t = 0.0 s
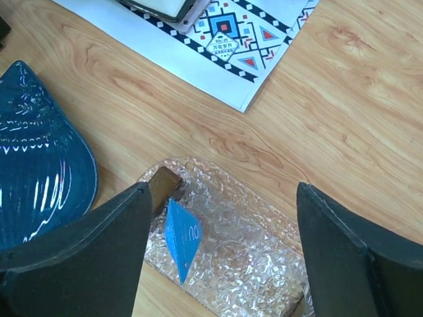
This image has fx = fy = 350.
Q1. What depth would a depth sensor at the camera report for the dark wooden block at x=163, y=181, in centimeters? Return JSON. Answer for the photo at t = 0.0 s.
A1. {"answer_cm": 27.9}

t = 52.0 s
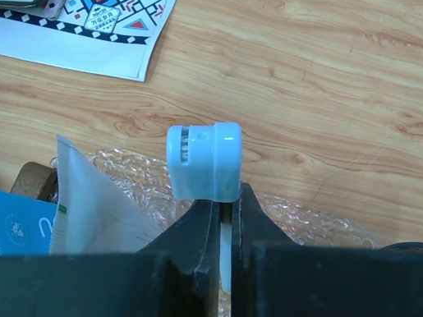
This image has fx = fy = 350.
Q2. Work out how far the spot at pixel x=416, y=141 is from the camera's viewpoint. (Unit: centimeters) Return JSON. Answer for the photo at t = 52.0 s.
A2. {"answer_cm": 29.3}

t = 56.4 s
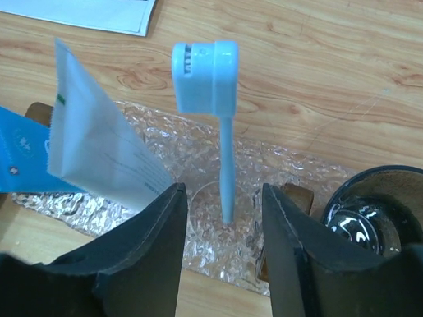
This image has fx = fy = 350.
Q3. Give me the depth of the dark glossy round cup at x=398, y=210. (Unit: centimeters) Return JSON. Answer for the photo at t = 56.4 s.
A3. {"answer_cm": 21.4}

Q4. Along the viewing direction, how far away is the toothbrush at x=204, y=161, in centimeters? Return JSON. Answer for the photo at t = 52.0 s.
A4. {"answer_cm": 10.0}

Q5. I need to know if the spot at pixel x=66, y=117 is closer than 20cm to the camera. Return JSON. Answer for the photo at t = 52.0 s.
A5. {"answer": false}

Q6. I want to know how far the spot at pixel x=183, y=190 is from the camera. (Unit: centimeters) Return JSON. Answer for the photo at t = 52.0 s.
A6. {"answer_cm": 10.9}

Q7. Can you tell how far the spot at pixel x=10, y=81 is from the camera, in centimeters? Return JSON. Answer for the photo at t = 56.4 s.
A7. {"answer_cm": 32.7}

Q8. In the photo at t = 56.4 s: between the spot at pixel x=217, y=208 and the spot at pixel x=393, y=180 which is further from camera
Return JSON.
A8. {"answer": "spot at pixel x=217, y=208"}

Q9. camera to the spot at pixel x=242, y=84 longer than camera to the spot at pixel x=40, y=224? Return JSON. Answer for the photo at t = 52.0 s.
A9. {"answer": true}

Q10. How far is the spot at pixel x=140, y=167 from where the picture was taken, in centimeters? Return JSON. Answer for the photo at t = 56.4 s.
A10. {"answer_cm": 17.2}

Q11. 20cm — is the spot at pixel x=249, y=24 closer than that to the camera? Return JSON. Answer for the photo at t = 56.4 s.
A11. {"answer": false}

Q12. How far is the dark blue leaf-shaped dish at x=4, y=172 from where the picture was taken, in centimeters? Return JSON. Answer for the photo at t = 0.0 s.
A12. {"answer_cm": 33.8}

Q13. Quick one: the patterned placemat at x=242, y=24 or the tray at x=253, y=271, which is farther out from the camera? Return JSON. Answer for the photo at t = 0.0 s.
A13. {"answer": "patterned placemat"}

